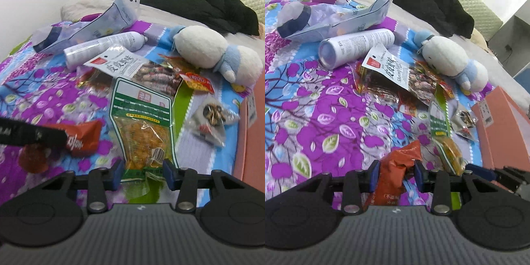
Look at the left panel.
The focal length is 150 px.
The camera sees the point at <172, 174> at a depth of 9.8 cm.
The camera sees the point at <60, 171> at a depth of 17.7 cm.
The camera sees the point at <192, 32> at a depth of 27.0 cm.
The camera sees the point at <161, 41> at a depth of 36.8 cm.
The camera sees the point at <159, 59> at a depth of 34.0 cm.
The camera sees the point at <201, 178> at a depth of 8.5 cm.
